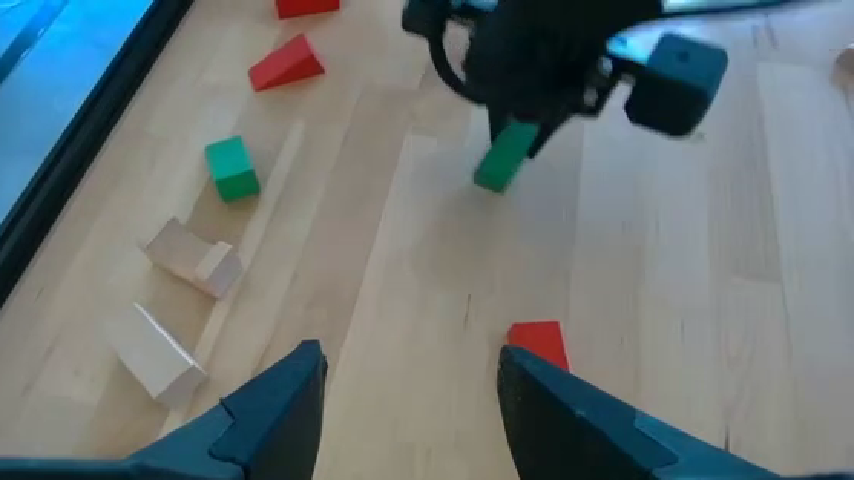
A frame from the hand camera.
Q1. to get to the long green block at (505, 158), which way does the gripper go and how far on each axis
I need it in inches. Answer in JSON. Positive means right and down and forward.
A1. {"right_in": 3.4, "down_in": -0.7, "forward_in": 10.4}

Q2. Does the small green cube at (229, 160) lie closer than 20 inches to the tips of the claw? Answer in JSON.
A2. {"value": true}

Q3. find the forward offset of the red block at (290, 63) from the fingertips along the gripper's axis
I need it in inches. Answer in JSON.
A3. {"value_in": 14.9}

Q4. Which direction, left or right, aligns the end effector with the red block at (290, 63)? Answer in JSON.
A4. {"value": "left"}

